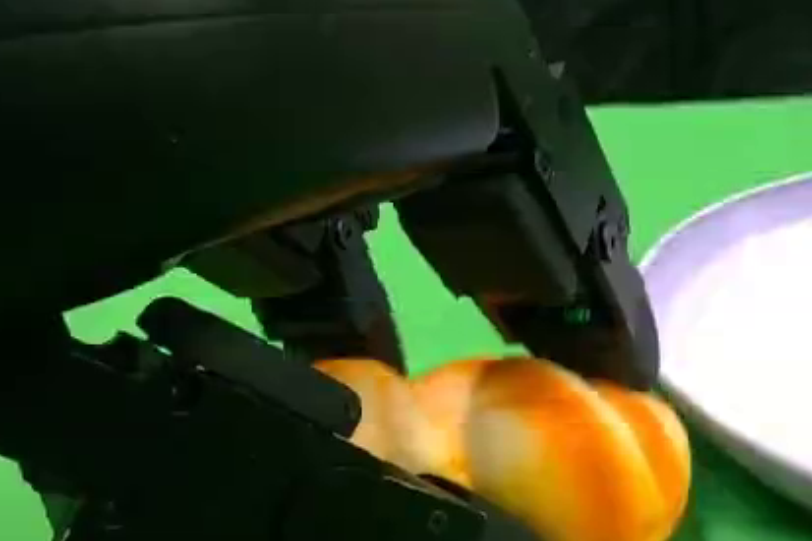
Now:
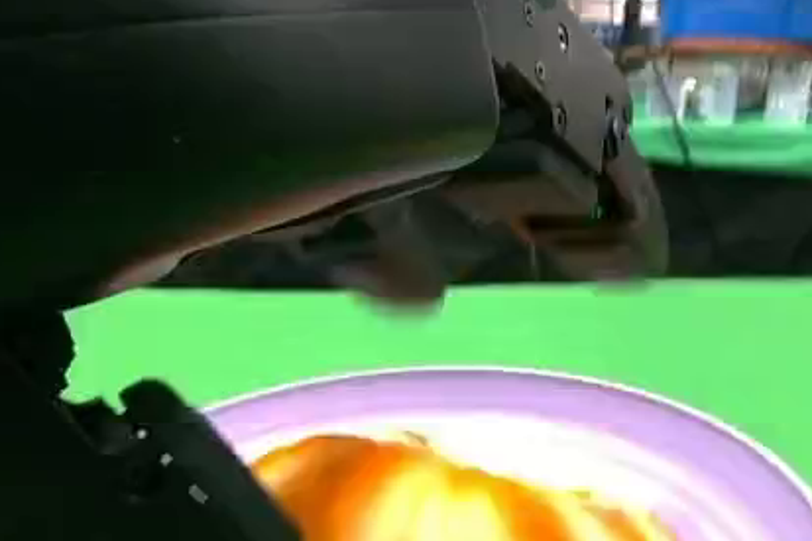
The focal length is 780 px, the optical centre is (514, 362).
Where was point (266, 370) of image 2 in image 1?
[717, 174]
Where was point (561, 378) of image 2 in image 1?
out of view
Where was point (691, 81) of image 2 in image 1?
out of view
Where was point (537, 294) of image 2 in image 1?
out of view
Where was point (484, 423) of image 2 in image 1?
out of view
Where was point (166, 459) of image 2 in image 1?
on the gripper
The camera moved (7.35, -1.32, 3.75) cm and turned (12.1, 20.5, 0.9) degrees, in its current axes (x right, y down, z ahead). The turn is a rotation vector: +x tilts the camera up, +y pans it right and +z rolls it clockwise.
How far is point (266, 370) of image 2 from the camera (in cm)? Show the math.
Same point in image 1: (717, 174)
Lens distortion: small
With the camera's turn undone = (717, 174) rotated by (-12.1, -20.5, -0.9) degrees = (429, 346)
Parallax in x = 429 - 266 = 163 px
Pixels from centre = 429 - 514 = -85 px
Depth = (focal length * move right - pixels from centre * move ahead) / parallax = (780 * 7.35 - (-85) * 3.75) / 163 = (5733 - (-318.75)) / 163 = 6051.75 / 163 = 37.1 cm
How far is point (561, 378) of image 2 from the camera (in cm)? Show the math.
Same point in image 1: out of view, so can't triangulate
Depth by eye ~ 27.1 cm
